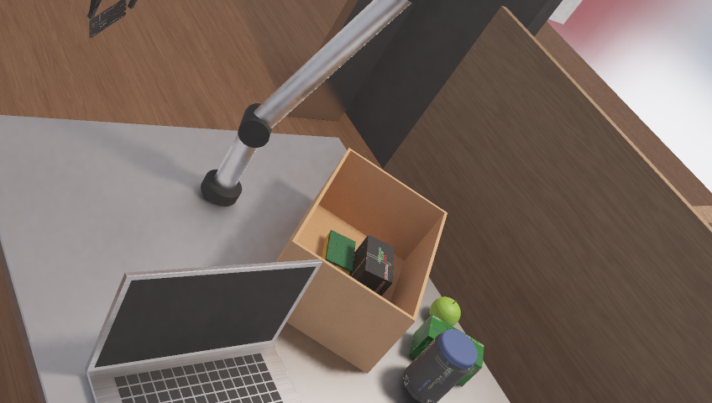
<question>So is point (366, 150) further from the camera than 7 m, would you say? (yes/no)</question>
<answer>no</answer>
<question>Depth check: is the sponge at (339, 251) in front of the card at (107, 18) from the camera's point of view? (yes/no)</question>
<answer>no</answer>
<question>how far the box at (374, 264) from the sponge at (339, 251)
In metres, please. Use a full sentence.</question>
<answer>The estimated distance from the sponge at (339, 251) to the box at (374, 264) is 0.1 m.</answer>
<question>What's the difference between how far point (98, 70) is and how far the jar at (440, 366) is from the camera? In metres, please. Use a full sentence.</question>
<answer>With the jar at (440, 366) set to zero depth, point (98, 70) sits at 1.3 m.</answer>
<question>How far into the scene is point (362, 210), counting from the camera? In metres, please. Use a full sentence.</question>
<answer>The estimated depth of point (362, 210) from the camera is 1.7 m.</answer>
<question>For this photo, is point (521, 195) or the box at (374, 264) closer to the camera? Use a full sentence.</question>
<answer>Comparing how far point (521, 195) and the box at (374, 264) are from the camera, the nearer is the box at (374, 264).</answer>
